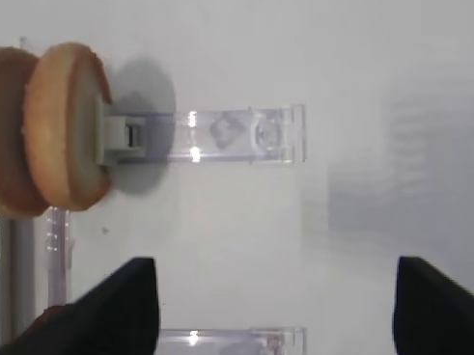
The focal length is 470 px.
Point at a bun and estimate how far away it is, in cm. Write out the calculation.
Position in the image: (67, 82)
Endpoints: (67, 43), (67, 208)
Size in the image = 208 - 43 = 165 px
True size ~ 8.7 cm
Depth = focal length * true size / size in the image = 470 * 8.7 / 165 = 24.8 cm
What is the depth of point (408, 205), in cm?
30.7
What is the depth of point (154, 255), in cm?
32.5
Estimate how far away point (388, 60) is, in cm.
30.4
